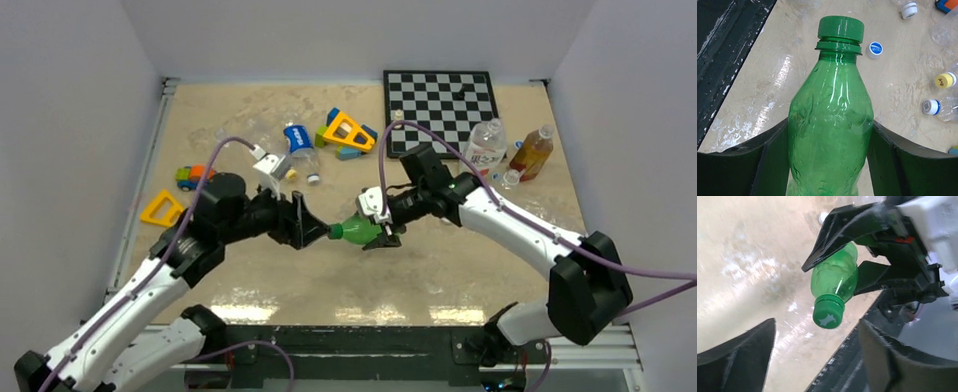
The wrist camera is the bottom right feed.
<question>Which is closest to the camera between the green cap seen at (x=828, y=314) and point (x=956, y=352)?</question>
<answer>the green cap seen at (x=828, y=314)</answer>
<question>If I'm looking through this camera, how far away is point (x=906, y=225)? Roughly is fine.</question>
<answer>about 0.17 m</answer>
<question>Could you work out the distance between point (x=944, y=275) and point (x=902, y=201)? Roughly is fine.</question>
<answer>about 0.29 m</answer>
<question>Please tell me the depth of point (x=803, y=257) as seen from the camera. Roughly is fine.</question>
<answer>about 0.41 m</answer>
